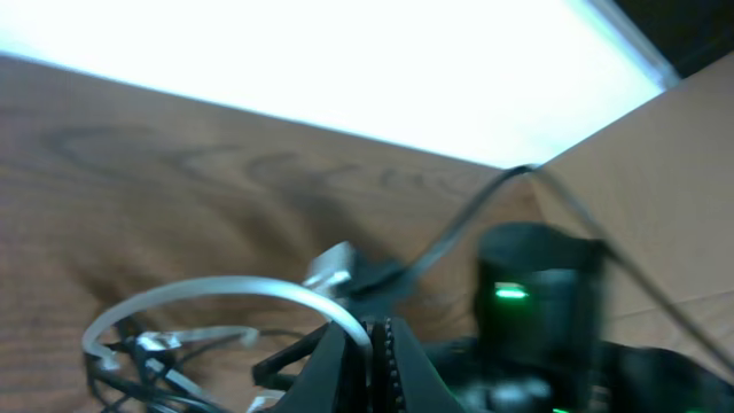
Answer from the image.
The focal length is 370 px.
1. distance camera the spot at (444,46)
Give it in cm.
About 52.3 cm.
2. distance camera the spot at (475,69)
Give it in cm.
About 58.5 cm.
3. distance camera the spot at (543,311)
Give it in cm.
About 18.2 cm.
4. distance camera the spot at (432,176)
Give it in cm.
About 75.9 cm.
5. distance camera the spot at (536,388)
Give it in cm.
About 20.4 cm.
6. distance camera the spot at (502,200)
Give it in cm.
About 89.4 cm.
